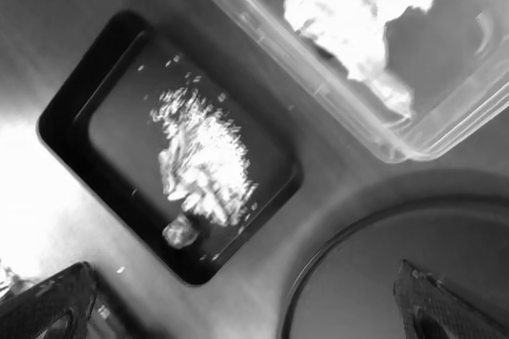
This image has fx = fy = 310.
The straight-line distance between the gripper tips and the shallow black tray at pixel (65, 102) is 361 millimeters.
